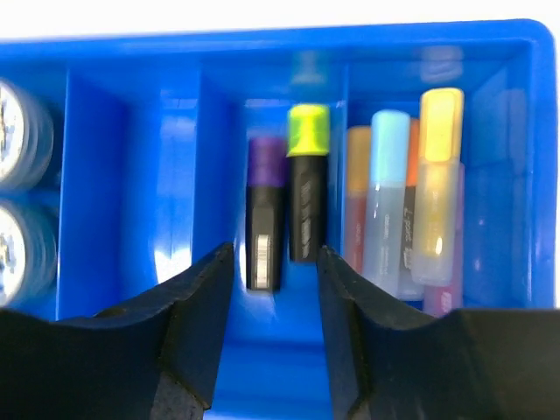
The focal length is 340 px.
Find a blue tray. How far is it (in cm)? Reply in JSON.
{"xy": [162, 111], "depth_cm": 25.4}
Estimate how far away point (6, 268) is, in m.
0.189
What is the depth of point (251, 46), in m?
0.168
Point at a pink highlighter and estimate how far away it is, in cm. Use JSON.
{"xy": [440, 299], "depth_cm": 21.4}
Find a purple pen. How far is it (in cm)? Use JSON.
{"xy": [267, 150], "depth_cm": 23.0}
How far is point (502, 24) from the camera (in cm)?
15.4
